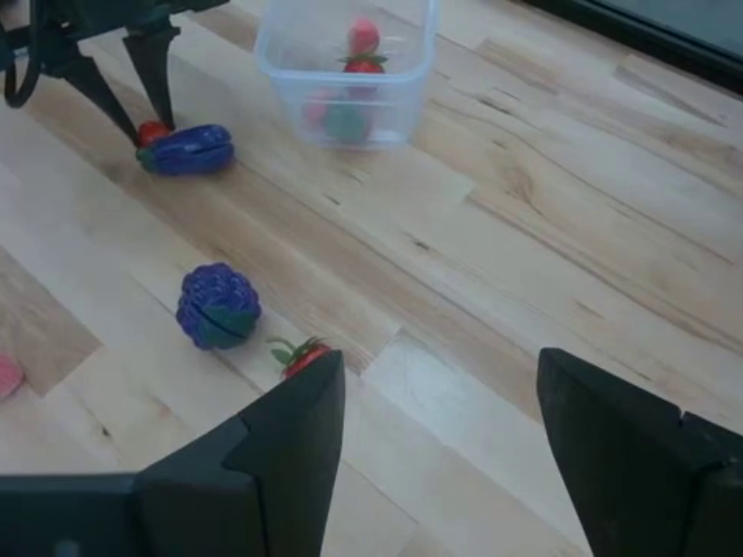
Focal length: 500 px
<question>distance camera the purple eggplant
Answer in centimeters. Use a full sentence.</question>
<answer>The z-distance from the camera to the purple eggplant is 38.2 cm.</answer>
<question>i wonder if the purple eggplant is wider than 5 cm</question>
<answer>no</answer>
<question>How long is the purple eggplant, measured along its longest visible side, in centimeters? Use a full sentence.</question>
<answer>The longest visible dimension of the purple eggplant is 7.0 cm.</answer>
<question>What distance is the strawberry located at (x=285, y=356) from the camera at, in centimeters? Use a full sentence.</question>
<answer>From the lens, the strawberry located at (x=285, y=356) is about 31.0 cm away.</answer>
<question>How far do you reckon the strawberry located at (x=285, y=356) is from the purple eggplant located at (x=192, y=152), in centimeters? Use a full sentence.</question>
<answer>The direct distance between the strawberry located at (x=285, y=356) and the purple eggplant located at (x=192, y=152) works out to 18.4 cm.</answer>
